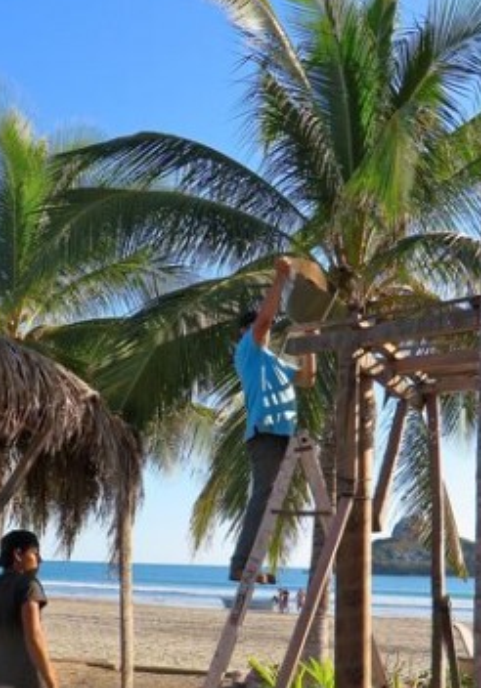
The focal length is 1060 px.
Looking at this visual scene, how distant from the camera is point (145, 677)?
1380 centimetres

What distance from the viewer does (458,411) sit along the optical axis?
42.0ft

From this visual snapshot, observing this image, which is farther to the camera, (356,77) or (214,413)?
(214,413)

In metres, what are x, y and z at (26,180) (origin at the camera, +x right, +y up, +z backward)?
(-2.80, 2.13, -14.05)

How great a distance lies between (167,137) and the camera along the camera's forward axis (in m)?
10.4

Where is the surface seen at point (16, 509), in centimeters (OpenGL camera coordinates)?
(-243, -179, -1142)

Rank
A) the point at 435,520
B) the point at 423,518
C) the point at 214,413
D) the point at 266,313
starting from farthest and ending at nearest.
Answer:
1. the point at 214,413
2. the point at 423,518
3. the point at 435,520
4. the point at 266,313

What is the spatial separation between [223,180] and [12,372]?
3661mm

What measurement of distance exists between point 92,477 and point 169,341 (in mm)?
1601

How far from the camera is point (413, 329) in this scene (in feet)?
17.8

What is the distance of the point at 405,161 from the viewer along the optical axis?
7.78 meters

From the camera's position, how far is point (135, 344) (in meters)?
10.9

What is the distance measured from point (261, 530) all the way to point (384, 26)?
6949 millimetres

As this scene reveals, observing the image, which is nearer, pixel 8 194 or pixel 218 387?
pixel 218 387

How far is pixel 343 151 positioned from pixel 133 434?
3377mm

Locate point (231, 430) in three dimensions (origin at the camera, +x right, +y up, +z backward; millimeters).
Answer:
(-98, -967, -11721)

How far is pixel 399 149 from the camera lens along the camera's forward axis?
7.78 metres

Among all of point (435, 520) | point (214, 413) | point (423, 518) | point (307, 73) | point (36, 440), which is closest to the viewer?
point (435, 520)

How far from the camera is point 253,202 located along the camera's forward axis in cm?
1073

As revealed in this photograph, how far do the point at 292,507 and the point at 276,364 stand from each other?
6353mm

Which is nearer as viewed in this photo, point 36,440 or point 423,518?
point 36,440

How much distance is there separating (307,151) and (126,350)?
9.24 ft

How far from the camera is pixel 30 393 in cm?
800
